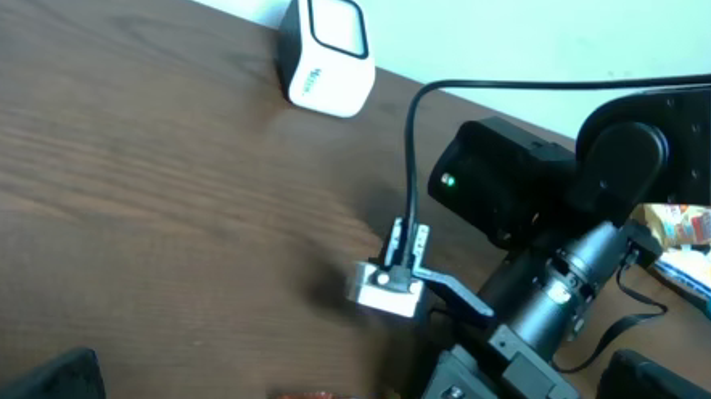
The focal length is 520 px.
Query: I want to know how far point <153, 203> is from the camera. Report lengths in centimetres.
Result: 35.4
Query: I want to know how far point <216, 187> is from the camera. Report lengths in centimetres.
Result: 39.5
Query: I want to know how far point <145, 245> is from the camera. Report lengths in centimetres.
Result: 32.8
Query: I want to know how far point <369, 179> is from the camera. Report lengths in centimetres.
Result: 51.3
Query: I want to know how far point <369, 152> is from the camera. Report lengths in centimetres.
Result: 54.7
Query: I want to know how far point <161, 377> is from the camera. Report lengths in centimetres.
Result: 27.7
